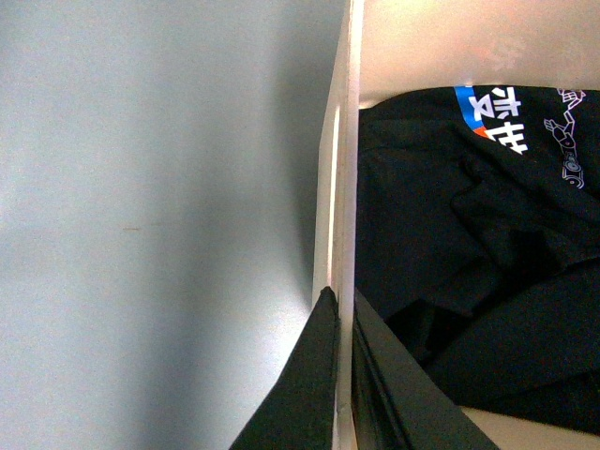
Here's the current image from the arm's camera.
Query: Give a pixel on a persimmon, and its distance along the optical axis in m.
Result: This photo doesn't show any persimmon.
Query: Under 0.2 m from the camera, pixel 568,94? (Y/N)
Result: N
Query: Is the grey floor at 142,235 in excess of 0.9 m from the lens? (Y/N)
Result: N
